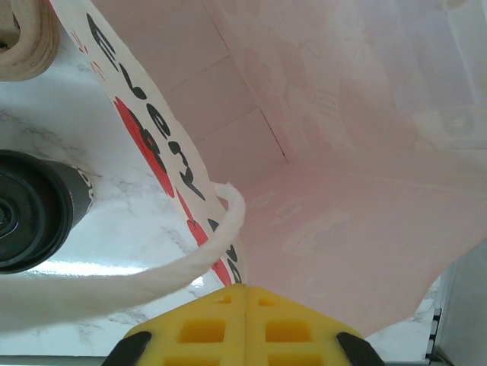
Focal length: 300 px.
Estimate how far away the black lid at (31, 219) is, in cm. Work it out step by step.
Physical size ≈ 7.1 cm
Edges: (31, 157), (31, 258)
Size in the image = 258 - 157 = 101 px
Distance = focal length * physical size / size in the image = 300 * 7.1 / 101 = 21.1 cm
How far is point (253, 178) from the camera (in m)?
0.335
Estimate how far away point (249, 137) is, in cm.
33.2
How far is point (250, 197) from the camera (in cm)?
30.8
